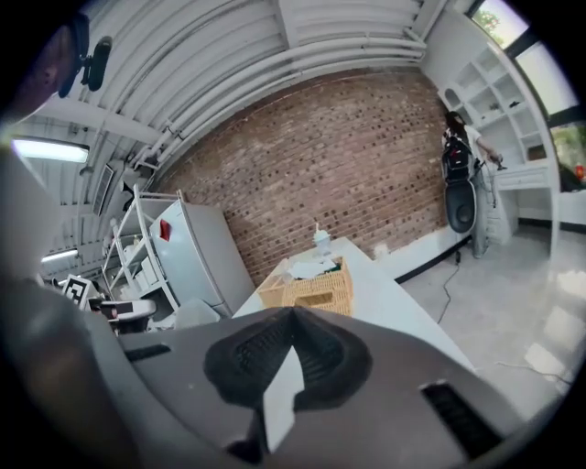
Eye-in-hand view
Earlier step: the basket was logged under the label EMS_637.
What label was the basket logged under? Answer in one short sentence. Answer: The basket was logged under the label EMS_637.
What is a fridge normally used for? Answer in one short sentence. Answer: It is used to keep food and drinks cold.
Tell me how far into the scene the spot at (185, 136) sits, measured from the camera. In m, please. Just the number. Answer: 1.2
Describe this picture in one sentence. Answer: A gripper is held near a white table with a wicker basket on it, in a room with a brick wall, a fridge, shelves and a person standing near a desk.
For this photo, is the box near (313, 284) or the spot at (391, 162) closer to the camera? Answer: box near (313, 284)
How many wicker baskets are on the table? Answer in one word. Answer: One
